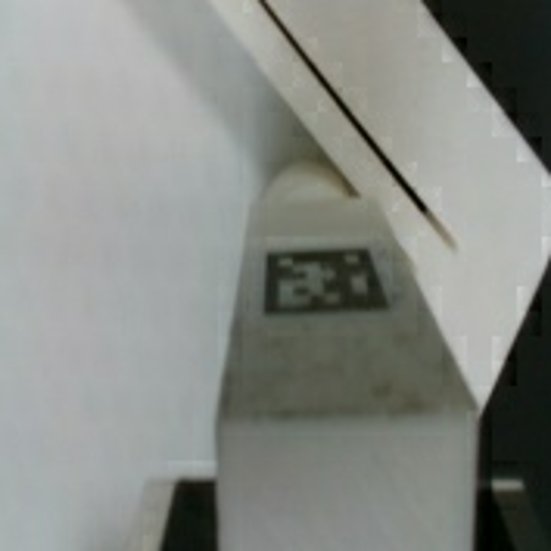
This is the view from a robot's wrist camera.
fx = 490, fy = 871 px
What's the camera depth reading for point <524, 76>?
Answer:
13.8 cm
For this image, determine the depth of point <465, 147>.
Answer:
11.3 cm
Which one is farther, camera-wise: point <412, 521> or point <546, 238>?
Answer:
point <546, 238>
